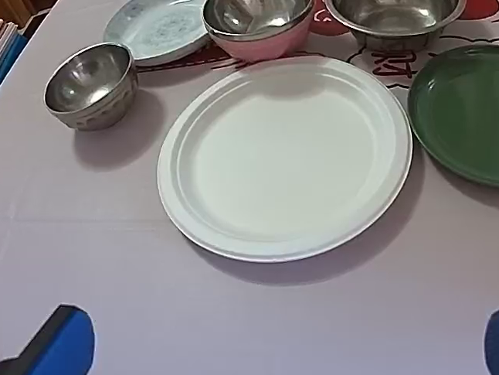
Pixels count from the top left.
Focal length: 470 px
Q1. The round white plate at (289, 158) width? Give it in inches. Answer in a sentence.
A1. Edge to edge, the round white plate at (289, 158) spans 8.9 inches.

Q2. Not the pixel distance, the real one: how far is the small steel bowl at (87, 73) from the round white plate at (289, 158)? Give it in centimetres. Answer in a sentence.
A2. The distance of the small steel bowl at (87, 73) from the round white plate at (289, 158) is about 26.4 centimetres.

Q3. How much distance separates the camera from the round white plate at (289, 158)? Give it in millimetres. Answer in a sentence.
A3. The round white plate at (289, 158) sits 424 millimetres from the camera.

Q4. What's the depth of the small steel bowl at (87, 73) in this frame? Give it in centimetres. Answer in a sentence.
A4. The small steel bowl at (87, 73) is at a depth of 50.1 centimetres.

